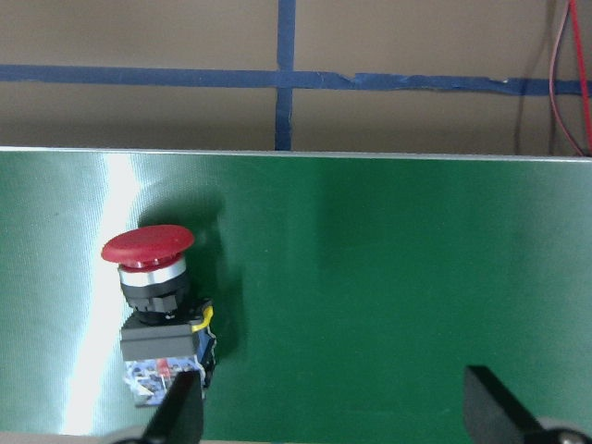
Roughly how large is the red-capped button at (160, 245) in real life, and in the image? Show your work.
Physical size ≈ 3.9 cm
Edge pixels: (102, 256), (194, 239)
Size in pixels = √((194 - 102)² + (256 - 239)²) = 94 px
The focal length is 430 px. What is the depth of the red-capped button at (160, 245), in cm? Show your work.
Depth = focal length · physical size / size in pixels = 430 · 3.9 / 94 = 17.8 cm
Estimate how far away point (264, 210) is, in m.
0.205
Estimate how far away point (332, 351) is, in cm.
21.7
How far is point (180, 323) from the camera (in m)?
0.188
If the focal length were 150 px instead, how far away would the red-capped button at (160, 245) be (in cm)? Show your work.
Depth = focal length · physical size / size in pixels = 150 · 3.9 / 94 = 6.2 cm
